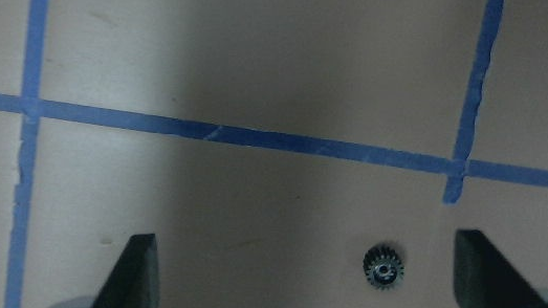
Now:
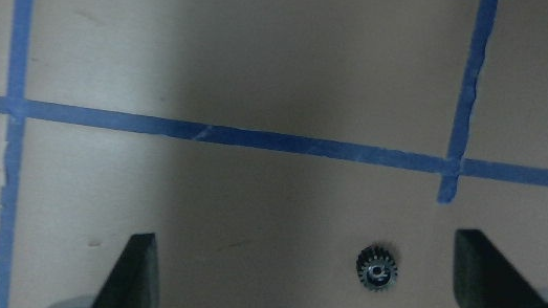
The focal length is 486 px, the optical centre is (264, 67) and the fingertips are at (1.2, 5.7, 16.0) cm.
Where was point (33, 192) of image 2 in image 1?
[46, 190]
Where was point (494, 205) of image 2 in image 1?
[498, 206]
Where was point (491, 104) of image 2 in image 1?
[497, 106]
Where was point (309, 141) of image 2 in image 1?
[317, 142]
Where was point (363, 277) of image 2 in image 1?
[369, 276]
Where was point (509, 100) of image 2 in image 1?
[513, 102]
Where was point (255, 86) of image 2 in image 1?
[265, 89]
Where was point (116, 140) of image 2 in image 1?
[129, 140]
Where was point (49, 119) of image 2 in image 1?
[63, 119]
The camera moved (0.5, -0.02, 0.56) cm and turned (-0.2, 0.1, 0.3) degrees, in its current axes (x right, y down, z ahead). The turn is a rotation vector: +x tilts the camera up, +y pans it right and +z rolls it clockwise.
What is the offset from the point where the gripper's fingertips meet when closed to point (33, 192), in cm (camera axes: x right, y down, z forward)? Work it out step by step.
Same point in image 1: (46, 190)
Lens distortion: small
With the camera's turn undone = (46, 190) rotated by (0.2, -0.1, -0.3) degrees = (46, 189)
Shift in x = 46 - 33 = 13 px
Pixels from centre = 46 - 264 = -218 px
Depth = (focal length · move right - pixels from centre · move ahead) / shift = (486 · 0.5 - (-218) · 0.56) / 13 = (243 - (-122.08)) / 13 = 365.08 / 13 = 28.1 cm
Right of the camera = (x - centre x) · depth / focal length = (33 - 264) · 28.1 / 486 = -13.4 cm
Down from the camera = (y - centre y) · depth / focal length = (192 - 67) · 28.1 / 486 = 7.2 cm
From the fingertips = (right, down, depth) - fingertips = (-13.4, 7.2, 28.1) - (1.2, 5.7, 16.0) = (-14.6, 1.5, 12.1) cm
Between the fingers? no
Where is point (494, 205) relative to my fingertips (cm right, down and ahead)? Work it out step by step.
Same point in image 1: (498, 206)
Lens distortion: small
With the camera's turn undone = (498, 206) rotated by (0.2, -0.1, -0.3) degrees = (497, 203)
Shift in x = 497 - 494 = 3 px, too small to triangulate
Estimated depth ≈ 27.2 cm
Right of the camera = (x - centre x) · depth / focal length = (494 - 264) · 27.2 / 486 = 12.9 cm
Down from the camera = (y - centre y) · depth / focal length = (205 - 67) · 27.2 / 486 = 7.7 cm
From the fingertips = (right, down, depth) - fingertips = (12.9, 7.7, 27.2) - (1.2, 5.7, 16.0) = (11.7, 2.0, 11.2) cm
Between the fingers? no
